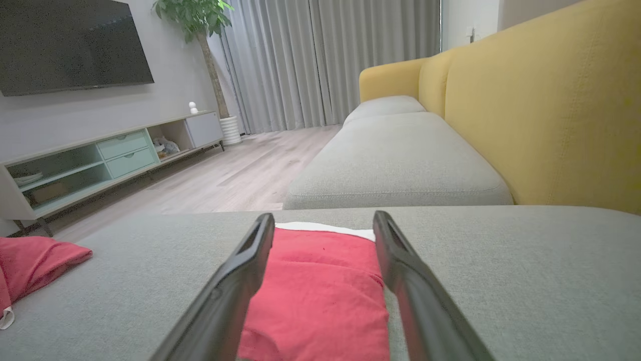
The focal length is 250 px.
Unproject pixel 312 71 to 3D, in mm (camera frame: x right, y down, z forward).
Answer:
(-116, -1778, 3393)

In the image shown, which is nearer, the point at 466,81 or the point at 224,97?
the point at 466,81

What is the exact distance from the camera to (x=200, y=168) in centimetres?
249.1

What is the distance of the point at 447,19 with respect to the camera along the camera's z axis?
8.015ft

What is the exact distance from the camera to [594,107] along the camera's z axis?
0.384 metres

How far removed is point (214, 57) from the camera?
10.867 ft

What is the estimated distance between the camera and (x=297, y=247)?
0.272 metres

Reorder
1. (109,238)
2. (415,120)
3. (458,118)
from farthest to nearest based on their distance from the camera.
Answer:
(415,120) → (458,118) → (109,238)

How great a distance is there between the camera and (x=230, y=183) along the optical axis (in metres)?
1.895

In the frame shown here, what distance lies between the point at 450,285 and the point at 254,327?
7.72 inches

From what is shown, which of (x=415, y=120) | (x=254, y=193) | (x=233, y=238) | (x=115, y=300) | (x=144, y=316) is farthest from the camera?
(x=254, y=193)

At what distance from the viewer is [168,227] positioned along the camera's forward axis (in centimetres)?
48.8

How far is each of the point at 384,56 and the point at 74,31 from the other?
3.065 m

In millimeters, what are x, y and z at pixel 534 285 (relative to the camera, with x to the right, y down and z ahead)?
(213, 84, 239)

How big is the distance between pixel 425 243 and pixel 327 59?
3.547 metres

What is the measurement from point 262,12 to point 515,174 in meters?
3.829

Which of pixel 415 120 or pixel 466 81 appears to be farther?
pixel 415 120

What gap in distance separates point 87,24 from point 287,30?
2.174 metres

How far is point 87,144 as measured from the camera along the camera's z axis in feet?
5.520

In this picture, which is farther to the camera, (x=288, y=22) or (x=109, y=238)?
(x=288, y=22)

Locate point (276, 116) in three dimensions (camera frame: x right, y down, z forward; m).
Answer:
(-0.681, -1.297, 3.778)

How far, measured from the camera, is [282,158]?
2.326 meters

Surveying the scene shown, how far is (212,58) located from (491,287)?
12.047 feet
